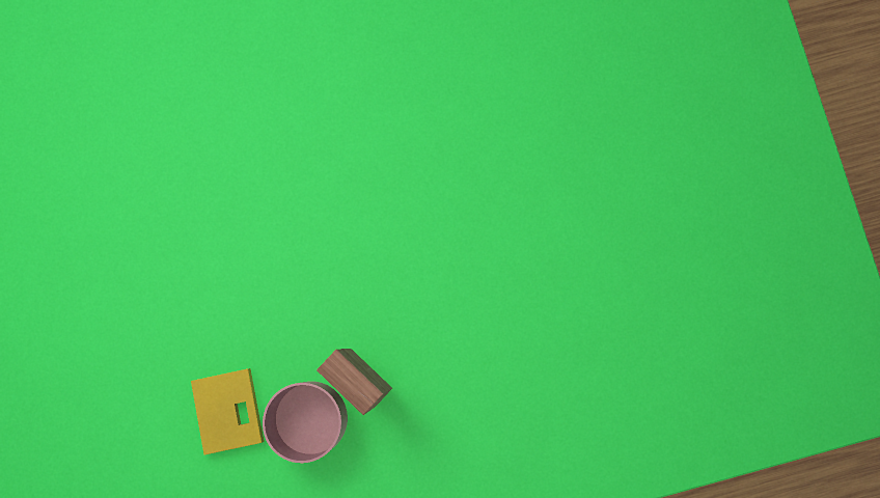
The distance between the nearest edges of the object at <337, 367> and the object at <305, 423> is 16 millimetres.
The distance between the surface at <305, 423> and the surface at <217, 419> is 96 millimetres.
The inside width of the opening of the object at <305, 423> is 78 millimetres.
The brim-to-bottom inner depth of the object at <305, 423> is 53 millimetres.
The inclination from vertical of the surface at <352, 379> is 90 deg.
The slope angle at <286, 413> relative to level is 0 deg.
